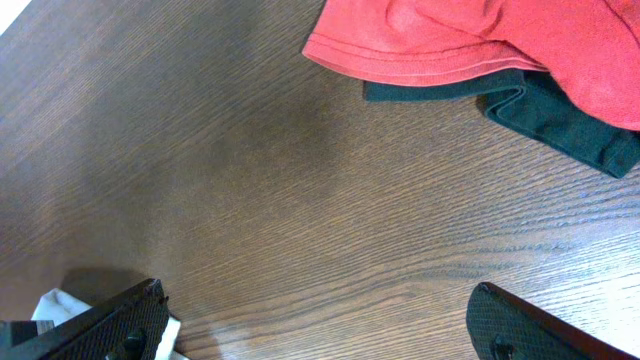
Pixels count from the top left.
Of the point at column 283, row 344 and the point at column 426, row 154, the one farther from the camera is the point at column 283, row 344.
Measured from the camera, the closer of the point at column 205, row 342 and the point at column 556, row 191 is the point at column 556, row 191.
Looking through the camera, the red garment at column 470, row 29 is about 18.8 cm away.
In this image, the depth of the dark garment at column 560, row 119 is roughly 17.9 cm.
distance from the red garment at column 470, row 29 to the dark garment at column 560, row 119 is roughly 7.2 cm
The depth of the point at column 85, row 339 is 6.2 cm.
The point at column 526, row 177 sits 19.1 cm from the camera.
